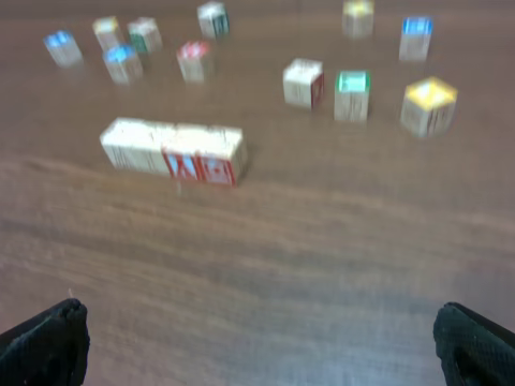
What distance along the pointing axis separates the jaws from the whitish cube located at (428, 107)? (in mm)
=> Around 202 mm.
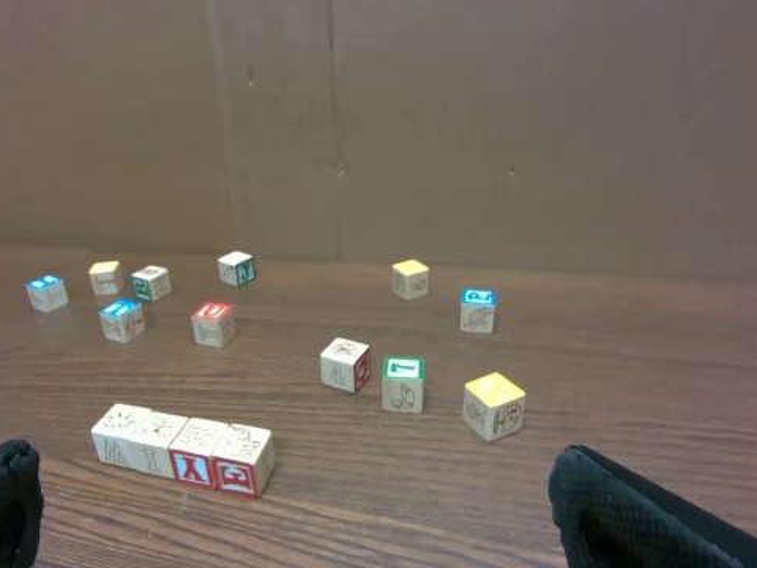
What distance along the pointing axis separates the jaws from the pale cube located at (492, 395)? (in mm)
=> Around 213 mm.
